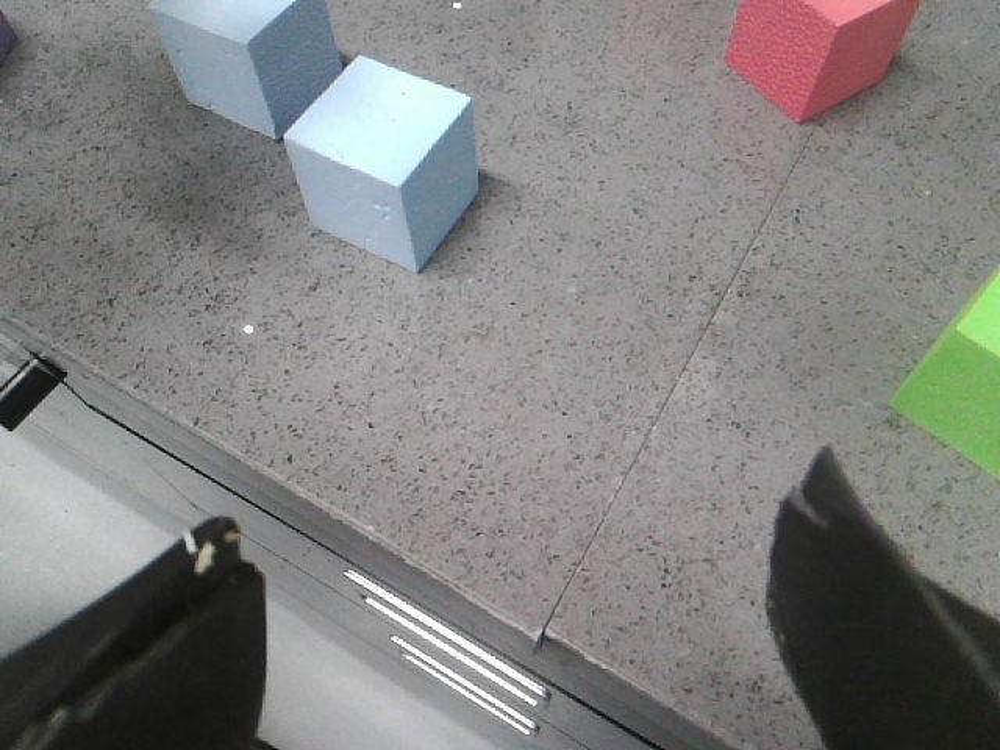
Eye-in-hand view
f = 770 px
[INFO] fingertips to the green cube along approach axis: 17.4 cm.
[INFO] the green cube left/right of gripper: Right.
